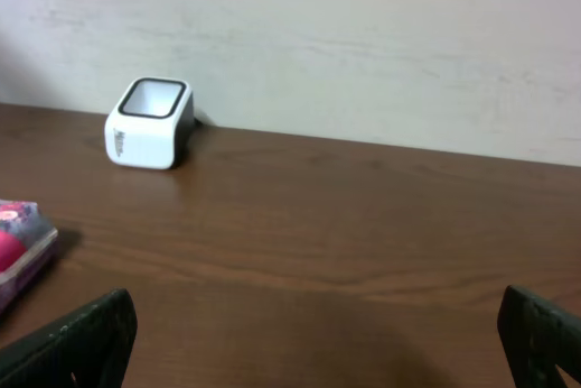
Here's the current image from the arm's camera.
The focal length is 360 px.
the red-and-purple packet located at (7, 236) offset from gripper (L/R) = left: 226 mm
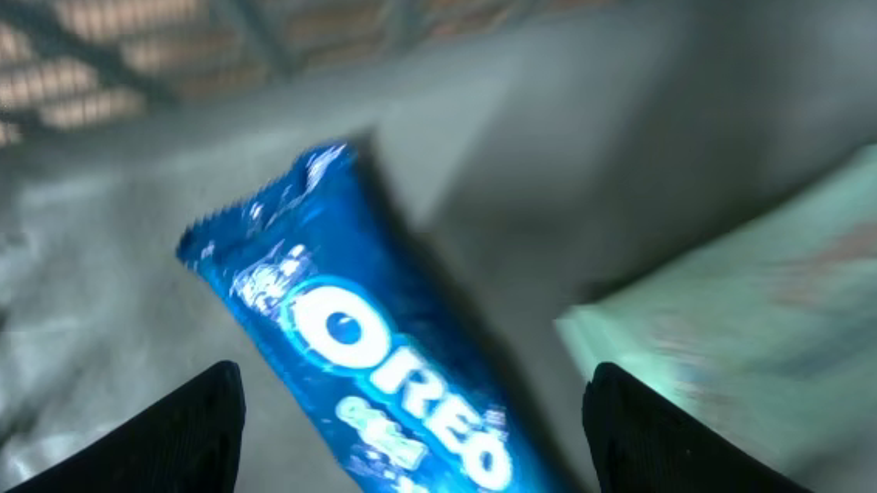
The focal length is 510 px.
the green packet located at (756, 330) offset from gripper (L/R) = right: 110 mm
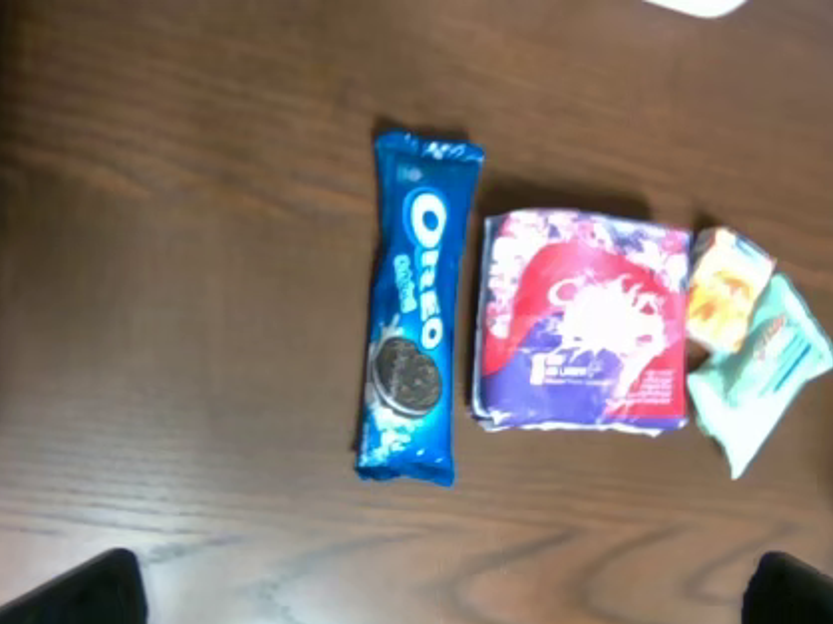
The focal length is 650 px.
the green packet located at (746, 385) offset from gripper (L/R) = right: 205 mm
